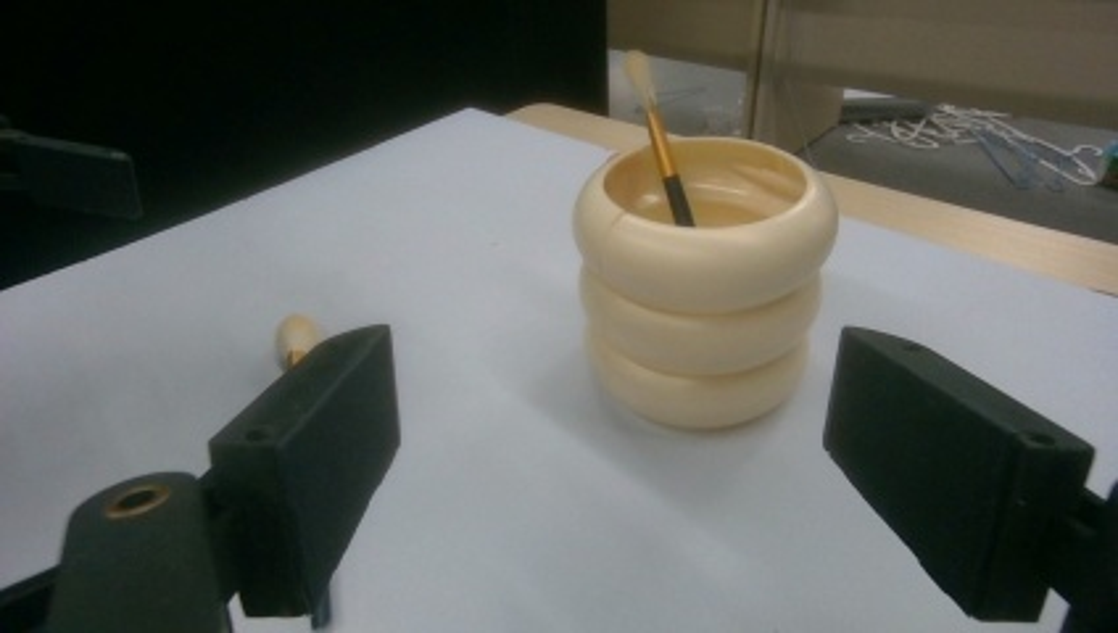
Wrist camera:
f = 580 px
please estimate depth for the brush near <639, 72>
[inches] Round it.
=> 10 in
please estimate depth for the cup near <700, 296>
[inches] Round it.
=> 8 in
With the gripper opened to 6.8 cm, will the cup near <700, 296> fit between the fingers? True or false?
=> false
